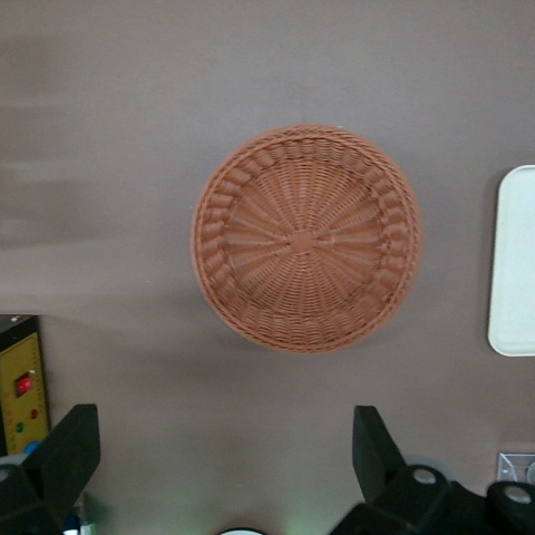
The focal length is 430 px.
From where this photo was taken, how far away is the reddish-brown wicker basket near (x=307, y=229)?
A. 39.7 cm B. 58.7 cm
B

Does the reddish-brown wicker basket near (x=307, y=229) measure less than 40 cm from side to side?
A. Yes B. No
A

